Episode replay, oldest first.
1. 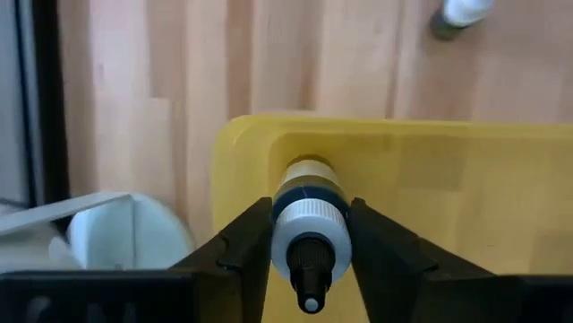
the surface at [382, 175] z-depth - 18.4 cm
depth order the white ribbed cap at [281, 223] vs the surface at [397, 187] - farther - The surface at [397, 187]
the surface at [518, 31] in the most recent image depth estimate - 16.1 cm
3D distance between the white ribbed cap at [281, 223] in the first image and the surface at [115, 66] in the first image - 18.7 cm
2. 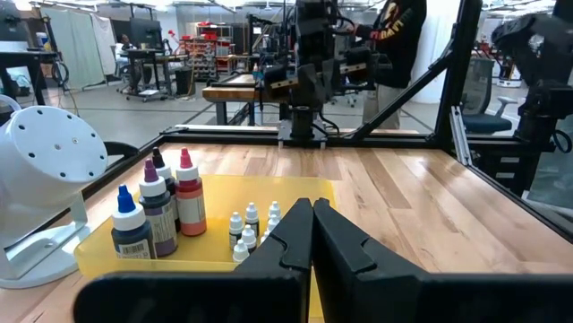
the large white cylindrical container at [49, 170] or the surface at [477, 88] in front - The large white cylindrical container at [49, 170]
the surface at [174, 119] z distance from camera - 347.7 cm
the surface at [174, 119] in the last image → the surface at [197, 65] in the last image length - 140.0 cm
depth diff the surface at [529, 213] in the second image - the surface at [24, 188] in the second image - 17.8 cm
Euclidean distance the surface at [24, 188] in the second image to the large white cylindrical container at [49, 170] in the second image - 3.2 cm
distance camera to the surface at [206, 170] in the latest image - 61.0 cm
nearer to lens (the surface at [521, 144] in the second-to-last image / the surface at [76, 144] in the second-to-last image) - The surface at [521, 144] in the second-to-last image
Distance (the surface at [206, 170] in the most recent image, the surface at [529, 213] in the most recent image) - 58.3 cm
